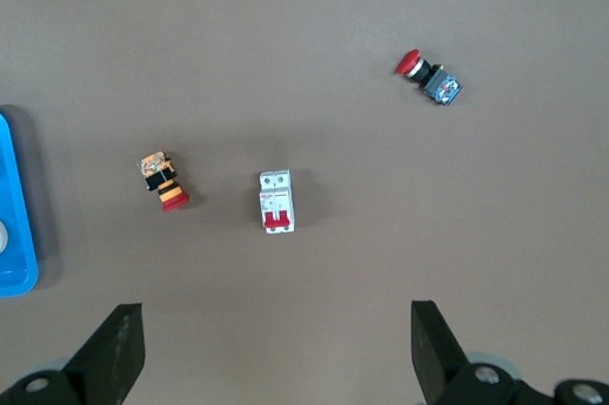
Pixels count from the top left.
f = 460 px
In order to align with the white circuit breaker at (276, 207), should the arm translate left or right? left
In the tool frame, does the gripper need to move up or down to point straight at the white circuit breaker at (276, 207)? down
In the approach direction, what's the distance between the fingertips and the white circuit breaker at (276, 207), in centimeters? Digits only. 39.5
